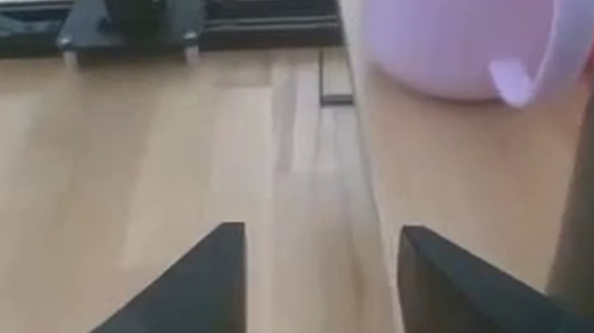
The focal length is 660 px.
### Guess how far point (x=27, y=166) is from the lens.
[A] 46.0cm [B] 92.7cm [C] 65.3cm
A

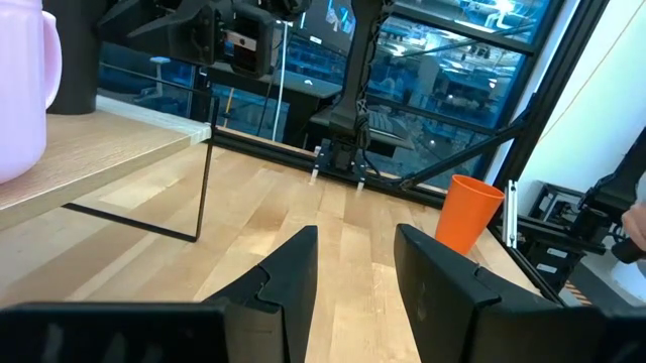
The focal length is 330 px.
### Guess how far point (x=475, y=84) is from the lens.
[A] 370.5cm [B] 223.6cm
A

